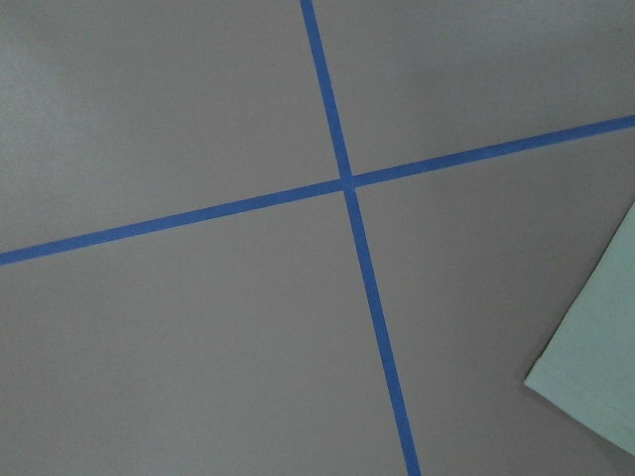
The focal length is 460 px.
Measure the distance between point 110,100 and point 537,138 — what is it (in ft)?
1.189

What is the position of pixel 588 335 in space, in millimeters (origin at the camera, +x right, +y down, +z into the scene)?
(219, 77, 372)

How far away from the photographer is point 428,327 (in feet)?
1.232

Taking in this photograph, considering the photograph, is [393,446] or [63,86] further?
[63,86]

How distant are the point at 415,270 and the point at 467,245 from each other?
4.8 centimetres

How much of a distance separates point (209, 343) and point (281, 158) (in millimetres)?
164

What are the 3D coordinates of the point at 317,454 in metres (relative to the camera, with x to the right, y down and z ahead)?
(0.000, 0.171, 0.369)

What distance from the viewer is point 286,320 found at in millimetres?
377

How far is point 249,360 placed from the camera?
14.77 inches

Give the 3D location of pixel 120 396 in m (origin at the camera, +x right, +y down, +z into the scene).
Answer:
(-0.160, 0.126, 0.375)

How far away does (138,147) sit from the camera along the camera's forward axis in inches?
15.36

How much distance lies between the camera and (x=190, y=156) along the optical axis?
0.389 m

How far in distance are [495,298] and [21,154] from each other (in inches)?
16.35

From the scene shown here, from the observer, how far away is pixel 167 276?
38.2cm

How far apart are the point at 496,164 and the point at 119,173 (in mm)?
316

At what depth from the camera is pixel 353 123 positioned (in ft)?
1.278

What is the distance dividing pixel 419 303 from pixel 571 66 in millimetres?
240

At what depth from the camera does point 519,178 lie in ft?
1.261

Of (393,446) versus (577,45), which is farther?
(577,45)

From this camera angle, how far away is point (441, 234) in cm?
38.1
